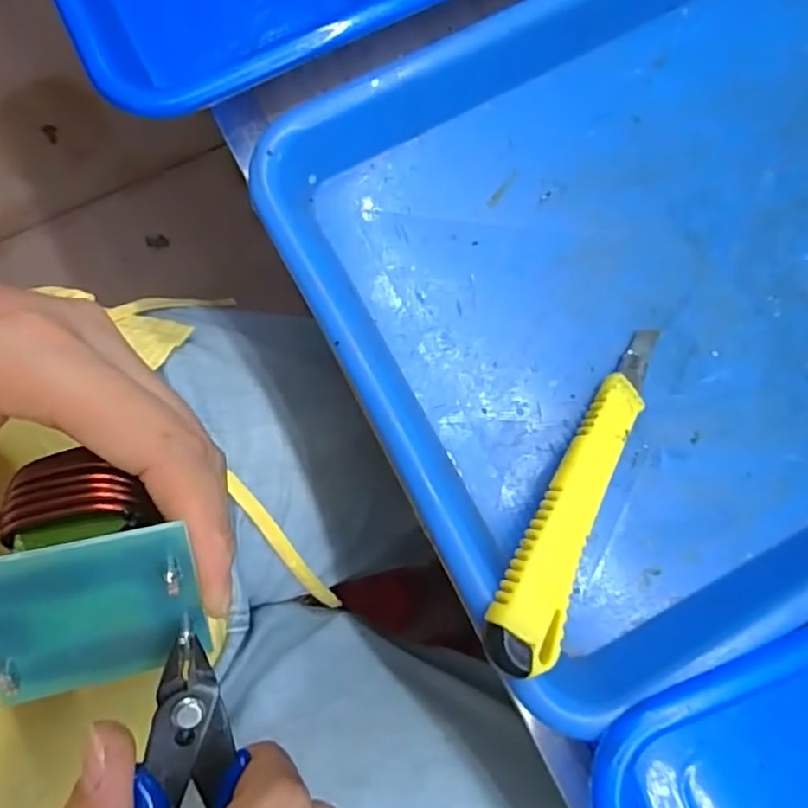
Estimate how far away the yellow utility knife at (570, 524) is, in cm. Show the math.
Edge pixels: (635, 331), (518, 679)
Real size across the line of sight: about 12.9 cm
Size in the image = sqrt((635 - 518)^2 + (679 - 331)^2) = 367 px
Focal length: about 620 px
Distance from the camera = focal length * real size / size in the image = 620 * 12.9 / 367 = 21.8 cm
